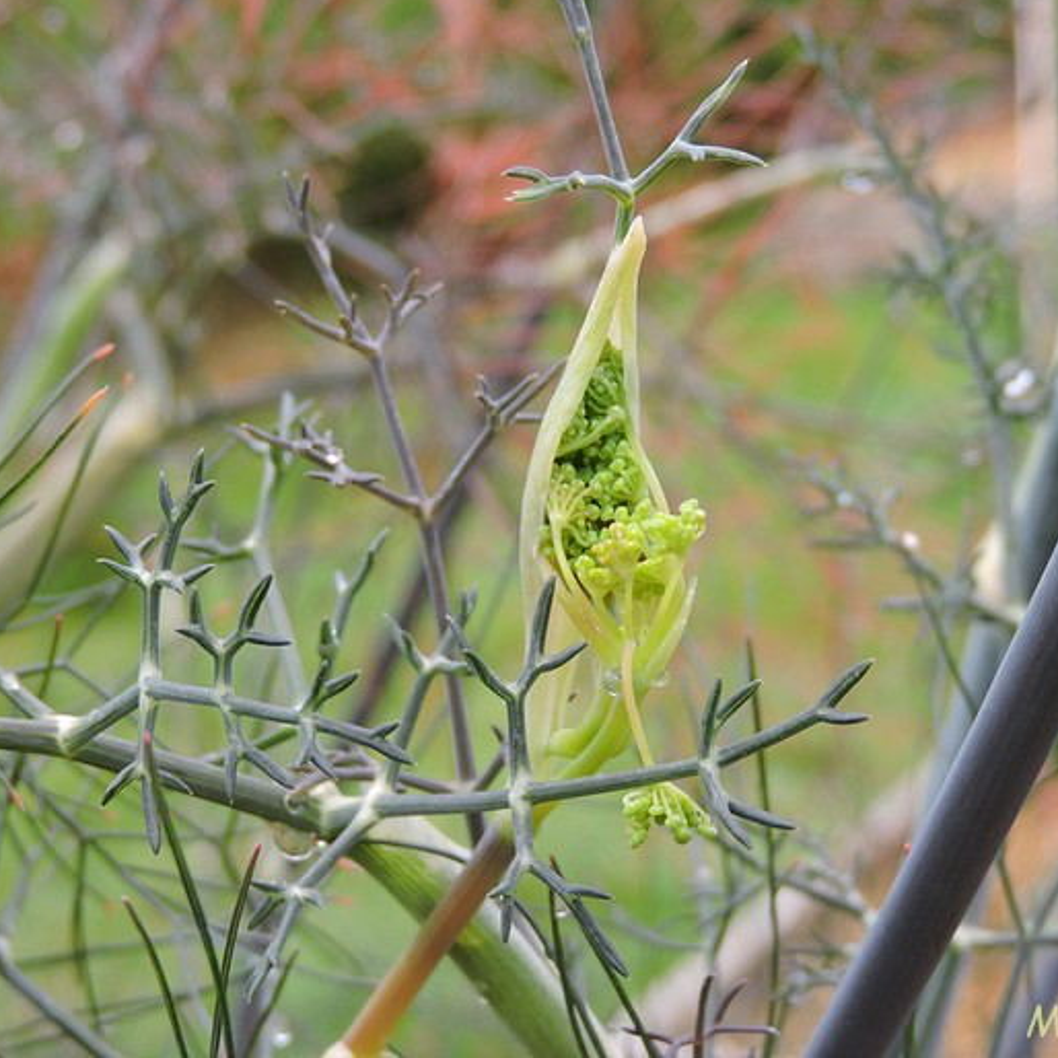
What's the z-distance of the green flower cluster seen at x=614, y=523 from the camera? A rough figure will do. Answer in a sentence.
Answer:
In camera coordinates, the green flower cluster seen at x=614, y=523 has a depth of 20 centimeters.
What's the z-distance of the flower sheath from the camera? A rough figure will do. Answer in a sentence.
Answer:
In camera coordinates, the flower sheath has a depth of 20 centimeters.
